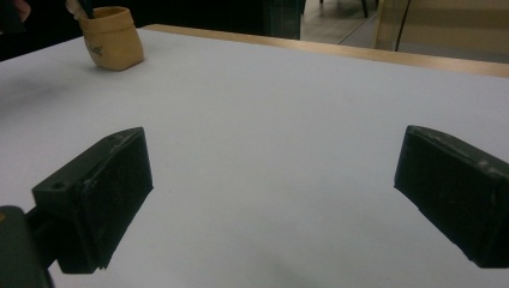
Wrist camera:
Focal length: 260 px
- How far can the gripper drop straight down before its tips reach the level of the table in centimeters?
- 7.4 centimeters
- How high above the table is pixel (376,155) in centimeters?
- 0.0 centimeters
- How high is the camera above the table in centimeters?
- 15.0 centimeters
